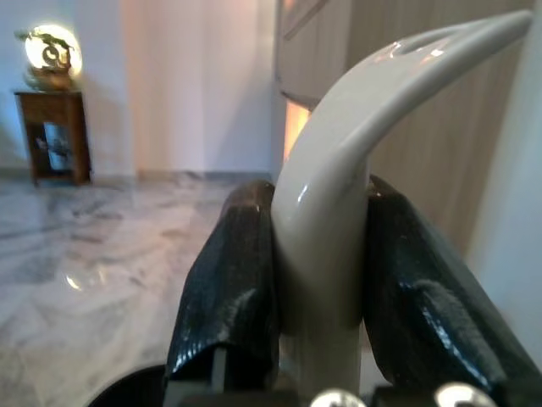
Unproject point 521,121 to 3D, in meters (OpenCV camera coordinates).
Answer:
(0.625, -0.191, 0.855)

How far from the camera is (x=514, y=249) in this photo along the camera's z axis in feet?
2.856

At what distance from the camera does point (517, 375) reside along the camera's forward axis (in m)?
0.071

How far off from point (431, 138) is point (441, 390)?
91.1cm

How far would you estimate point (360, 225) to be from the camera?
0.067m

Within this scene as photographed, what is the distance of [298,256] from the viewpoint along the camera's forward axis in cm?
6.7

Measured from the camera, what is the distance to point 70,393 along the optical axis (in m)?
0.909

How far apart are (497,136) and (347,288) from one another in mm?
1026

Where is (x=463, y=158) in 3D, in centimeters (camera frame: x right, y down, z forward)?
(51.3, -10.5, 91.0)

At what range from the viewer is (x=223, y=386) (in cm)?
8.2

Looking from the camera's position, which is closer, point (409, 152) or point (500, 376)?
point (500, 376)

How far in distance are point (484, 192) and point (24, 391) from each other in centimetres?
135.8

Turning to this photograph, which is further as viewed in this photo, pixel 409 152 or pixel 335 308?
pixel 409 152

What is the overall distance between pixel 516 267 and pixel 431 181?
294 mm

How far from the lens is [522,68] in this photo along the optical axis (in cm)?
84.6

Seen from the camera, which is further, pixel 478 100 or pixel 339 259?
pixel 478 100

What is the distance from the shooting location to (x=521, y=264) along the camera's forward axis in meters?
0.850

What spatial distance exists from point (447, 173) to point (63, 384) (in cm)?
119.3

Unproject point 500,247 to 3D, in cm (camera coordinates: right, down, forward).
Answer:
(61.5, 13.1, 91.5)

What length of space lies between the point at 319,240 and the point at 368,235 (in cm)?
1.2

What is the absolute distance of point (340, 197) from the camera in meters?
0.063
